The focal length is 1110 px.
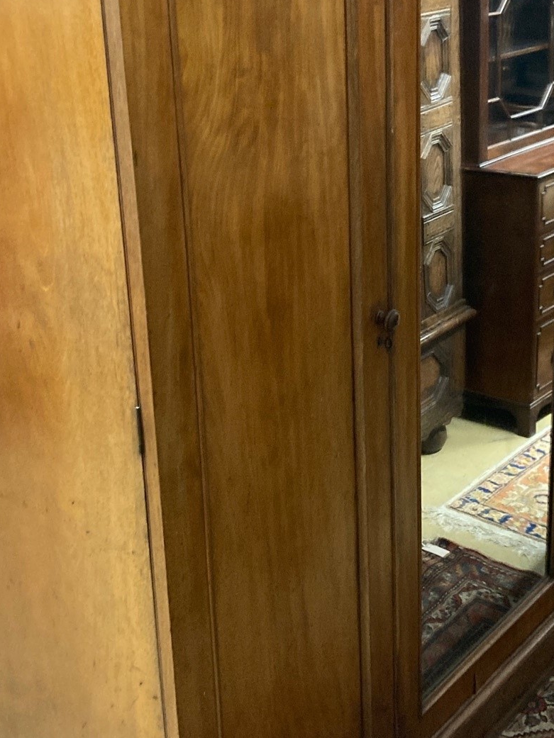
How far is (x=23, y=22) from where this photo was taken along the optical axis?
3.98 feet

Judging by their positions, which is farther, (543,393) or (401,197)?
(543,393)

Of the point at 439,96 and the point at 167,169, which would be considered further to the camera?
the point at 439,96

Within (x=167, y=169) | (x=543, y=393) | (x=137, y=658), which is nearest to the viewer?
(x=167, y=169)

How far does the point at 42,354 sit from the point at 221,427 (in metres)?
0.24

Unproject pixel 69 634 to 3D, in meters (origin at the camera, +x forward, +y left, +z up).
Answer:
(1.54, 0.28, -0.36)

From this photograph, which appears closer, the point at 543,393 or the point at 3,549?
the point at 3,549

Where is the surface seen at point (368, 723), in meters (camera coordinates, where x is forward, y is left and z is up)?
(1.78, -0.14, -0.55)

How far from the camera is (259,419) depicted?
143 centimetres

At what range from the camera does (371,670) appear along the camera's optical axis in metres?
1.75

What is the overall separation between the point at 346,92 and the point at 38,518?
27.5 inches

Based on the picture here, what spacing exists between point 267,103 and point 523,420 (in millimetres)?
987

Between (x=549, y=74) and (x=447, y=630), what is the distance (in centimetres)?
99

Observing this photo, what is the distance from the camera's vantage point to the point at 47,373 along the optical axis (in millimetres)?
1397

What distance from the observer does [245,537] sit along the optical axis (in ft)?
4.77

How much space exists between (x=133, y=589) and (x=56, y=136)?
56cm

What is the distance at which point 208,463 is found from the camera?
1.37 metres

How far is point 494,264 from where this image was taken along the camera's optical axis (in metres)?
1.92

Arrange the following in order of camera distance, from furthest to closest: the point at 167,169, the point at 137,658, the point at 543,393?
1. the point at 543,393
2. the point at 137,658
3. the point at 167,169

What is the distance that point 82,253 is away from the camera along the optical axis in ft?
4.17

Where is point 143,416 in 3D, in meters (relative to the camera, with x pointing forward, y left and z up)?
(1.28, 0.15, -0.05)

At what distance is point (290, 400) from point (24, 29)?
57 centimetres

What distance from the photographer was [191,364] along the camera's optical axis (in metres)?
1.30
